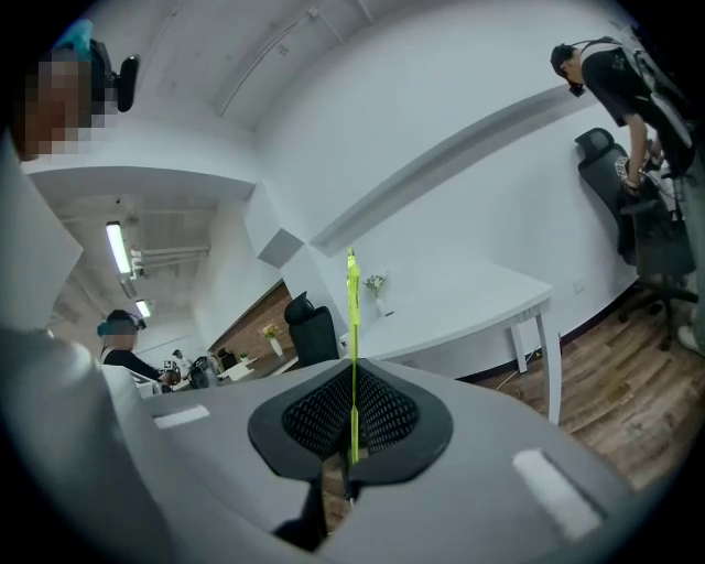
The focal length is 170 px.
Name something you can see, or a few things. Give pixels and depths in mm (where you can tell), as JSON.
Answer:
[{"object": "table", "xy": [475, 310], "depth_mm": 476}, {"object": "stick", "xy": [353, 332]}]

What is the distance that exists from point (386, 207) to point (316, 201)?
19.34 inches

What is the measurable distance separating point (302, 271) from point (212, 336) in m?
4.01

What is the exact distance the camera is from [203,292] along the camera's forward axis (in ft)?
9.82

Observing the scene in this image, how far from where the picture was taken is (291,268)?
130.5 cm

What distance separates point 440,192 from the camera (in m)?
0.87

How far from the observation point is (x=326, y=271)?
122.5cm

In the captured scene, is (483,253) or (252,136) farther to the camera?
(252,136)

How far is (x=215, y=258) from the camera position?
2323mm

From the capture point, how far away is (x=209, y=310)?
2923mm

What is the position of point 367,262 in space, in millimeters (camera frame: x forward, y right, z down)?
(1176, 100, -112)

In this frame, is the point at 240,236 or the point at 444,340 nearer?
the point at 444,340

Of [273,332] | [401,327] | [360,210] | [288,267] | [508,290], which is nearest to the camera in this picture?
[508,290]

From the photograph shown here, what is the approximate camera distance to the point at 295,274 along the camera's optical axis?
50.89 inches

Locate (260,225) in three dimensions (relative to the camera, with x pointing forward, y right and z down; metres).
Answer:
(1.190, -0.738, -0.423)

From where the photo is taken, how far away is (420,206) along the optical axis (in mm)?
942

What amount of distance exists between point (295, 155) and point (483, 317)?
5.220ft

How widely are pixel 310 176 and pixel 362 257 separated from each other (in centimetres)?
72.6
